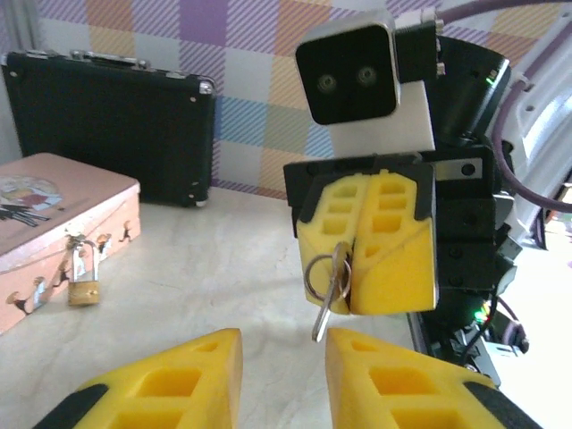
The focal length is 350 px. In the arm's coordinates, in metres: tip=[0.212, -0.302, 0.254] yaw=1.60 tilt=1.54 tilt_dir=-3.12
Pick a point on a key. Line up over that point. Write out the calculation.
Key: pixel (328, 299)
Spot straight below the gripper: below the image
Offset right in the image ≈ 0.016 m
Offset up in the image ≈ 0.023 m
Image right, in the arm's axes = (cos(yaw), sin(yaw)) = (cos(1.60), sin(1.60)) = (-0.029, 1.000)
Image up, in the arm's axes = (-sin(yaw), cos(yaw)) = (-1.000, -0.029)
Move = offset right × image right + offset up × image up = 0.016 × (-0.029, 1.000) + 0.023 × (-1.000, -0.029) = (-0.023, 0.015) m
Goal = tip + move = (0.212, -0.302) + (-0.023, 0.015) = (0.189, -0.287) m
Distance to move = √((-0.023)² + 0.015²) = 0.027 m
Already lined up (within 0.02 m)? 0.027 ≥ 0.02, so no
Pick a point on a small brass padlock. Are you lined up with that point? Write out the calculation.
Small brass padlock: pixel (83, 275)
Spot straight below the gripper: below the image
Offset right in the image ≈ -0.221 m
Offset up in the image ≈ 0.285 m
Image right, in the arm's axes = (cos(yaw), sin(yaw)) = (cos(1.60), sin(1.60)) = (-0.029, 1.000)
Image up, in the arm's axes = (-sin(yaw), cos(yaw)) = (-1.000, -0.029)
Move = offset right × image right + offset up × image up = -0.221 × (-0.029, 1.000) + 0.285 × (-1.000, -0.029) = (-0.279, -0.229) m
Goal = tip + move = (0.212, -0.302) + (-0.279, -0.229) = (-0.067, -0.531) m
Distance to move = √((-0.279)² + (-0.229)²) = 0.361 m
Lined up (within 0.02 m)? 0.361 ≥ 0.02, so no
